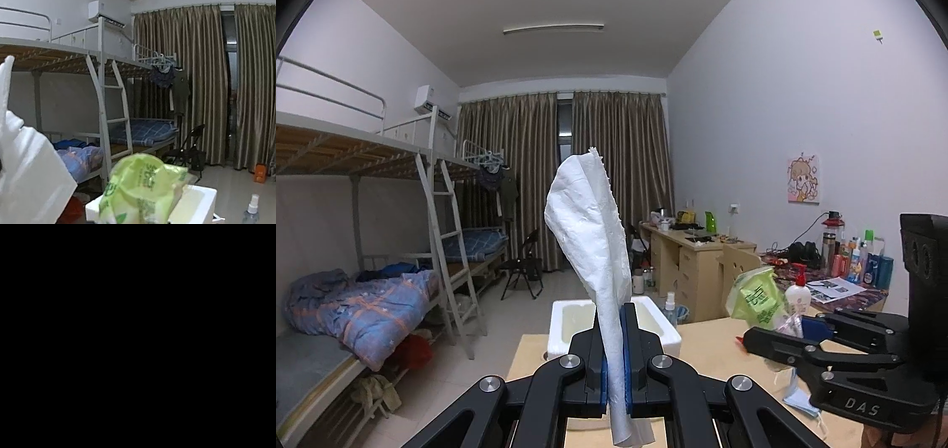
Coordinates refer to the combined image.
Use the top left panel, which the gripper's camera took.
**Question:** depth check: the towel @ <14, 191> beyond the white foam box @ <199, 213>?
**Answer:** Nope

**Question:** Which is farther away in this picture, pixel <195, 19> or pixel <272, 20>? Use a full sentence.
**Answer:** Looking at pixel <195, 19> and pixel <272, 20>, the one further back is pixel <195, 19>.

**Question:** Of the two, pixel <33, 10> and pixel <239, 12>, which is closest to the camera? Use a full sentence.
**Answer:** Looking at pixel <33, 10> and pixel <239, 12>, what sits nearer the lens is pixel <33, 10>.

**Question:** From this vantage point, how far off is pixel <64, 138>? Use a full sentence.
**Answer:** The picture puts pixel <64, 138> at a depth of 238cm.

